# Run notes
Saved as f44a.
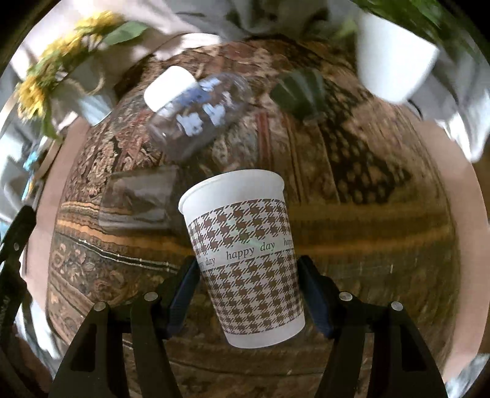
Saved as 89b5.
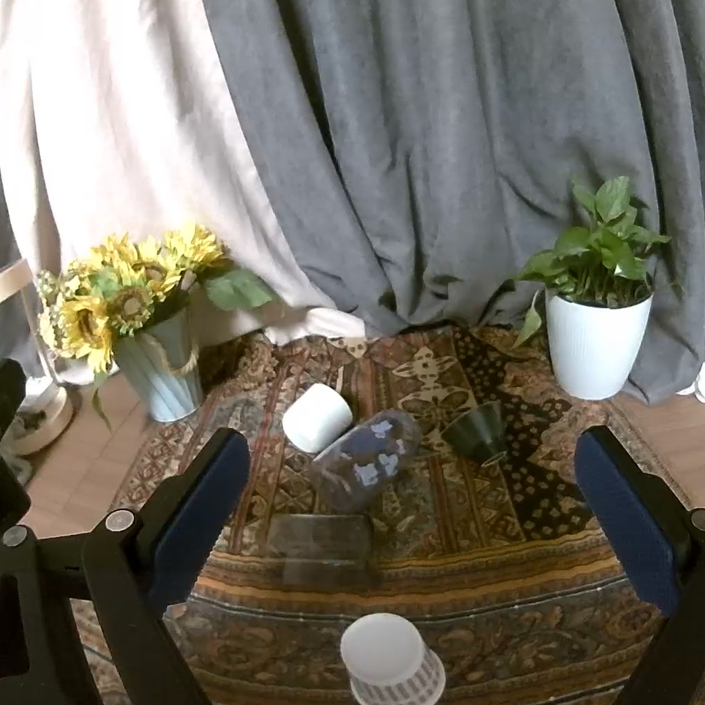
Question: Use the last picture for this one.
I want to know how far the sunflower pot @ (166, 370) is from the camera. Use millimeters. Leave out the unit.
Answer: 507

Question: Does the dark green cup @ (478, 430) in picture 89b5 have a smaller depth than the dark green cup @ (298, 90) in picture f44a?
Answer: No

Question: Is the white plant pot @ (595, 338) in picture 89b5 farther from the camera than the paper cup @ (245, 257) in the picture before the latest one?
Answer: Yes

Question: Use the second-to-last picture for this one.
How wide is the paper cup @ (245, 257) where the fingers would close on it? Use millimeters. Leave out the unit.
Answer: 52

